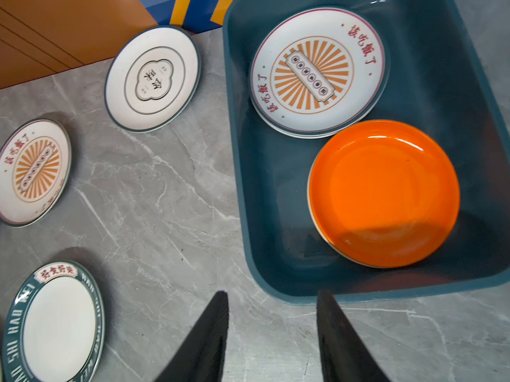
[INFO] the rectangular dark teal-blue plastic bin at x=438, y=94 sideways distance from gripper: 19.0 cm to the right
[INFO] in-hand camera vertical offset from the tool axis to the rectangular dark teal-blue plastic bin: 4.1 cm up
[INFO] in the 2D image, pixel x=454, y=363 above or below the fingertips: below
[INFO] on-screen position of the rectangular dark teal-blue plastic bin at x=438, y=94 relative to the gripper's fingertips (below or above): above
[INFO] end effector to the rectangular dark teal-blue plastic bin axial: 21.8 cm
